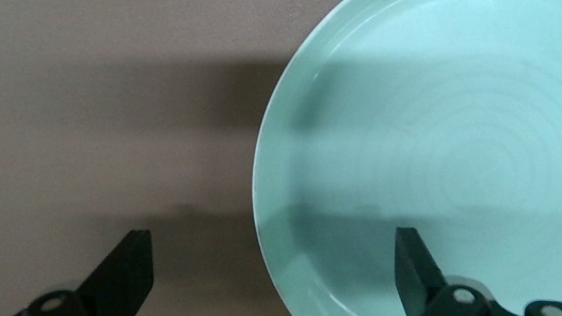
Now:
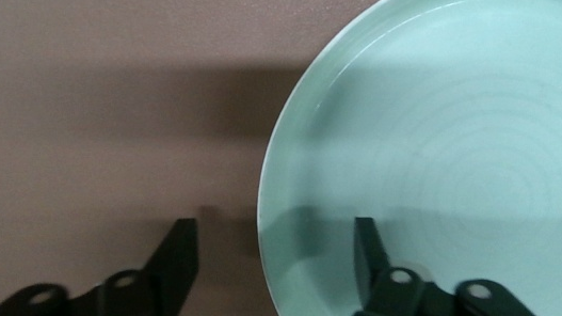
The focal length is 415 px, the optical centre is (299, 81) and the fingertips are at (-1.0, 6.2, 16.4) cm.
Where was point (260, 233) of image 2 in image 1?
[257, 226]
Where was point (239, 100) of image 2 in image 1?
[234, 85]
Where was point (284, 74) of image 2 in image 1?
[277, 56]
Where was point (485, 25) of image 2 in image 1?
[471, 5]
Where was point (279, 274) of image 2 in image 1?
[282, 267]
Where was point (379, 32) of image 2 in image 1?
[368, 13]
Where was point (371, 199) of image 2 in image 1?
[363, 188]
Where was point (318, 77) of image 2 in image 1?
[308, 59]
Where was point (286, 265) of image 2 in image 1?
[288, 257]
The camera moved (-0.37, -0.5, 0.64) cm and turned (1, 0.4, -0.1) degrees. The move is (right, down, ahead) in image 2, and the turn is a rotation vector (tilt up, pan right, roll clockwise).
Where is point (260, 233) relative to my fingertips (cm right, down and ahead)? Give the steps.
In image 1: (257, 226)
Lens distortion: small
With the camera's turn undone = (257, 226) rotated by (-1, -0.4, 0.1) degrees = (254, 234)
Shift in x = 254 - 260 = -6 px, too small to triangulate
Estimated depth ≈ 15.2 cm
Right of the camera = (x - centre x) × depth / focal length = (260 - 299) × 15.2 / 415 = -1.4 cm
Down from the camera = (y - centre y) × depth / focal length = (233 - 81) × 15.2 / 415 = 5.6 cm
Offset = (right, down, depth) - fingertips = (-1.4, 5.6, 15.2) - (-1.0, 6.2, 16.4) = (-0.4, -0.6, -1.2) cm
Between the fingers? yes
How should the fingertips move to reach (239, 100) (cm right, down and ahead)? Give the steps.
In image 1: (234, 85)
Lens distortion: small
With the camera's turn undone = (234, 85) rotated by (-1, -0.4, 0.1) degrees = (231, 92)
Shift in x = 231 - 239 = -8 px, too small to triangulate
Estimated depth ≈ 16.2 cm
Right of the camera = (x - centre x) × depth / focal length = (239 - 299) × 16.2 / 415 = -2.3 cm
Down from the camera = (y - centre y) × depth / focal length = (100 - 81) × 16.2 / 415 = 0.7 cm
Offset = (right, down, depth) - fingertips = (-2.3, 0.7, 16.2) - (-1.0, 6.2, 16.4) = (-1.3, -5.5, -0.2) cm
Between the fingers? no
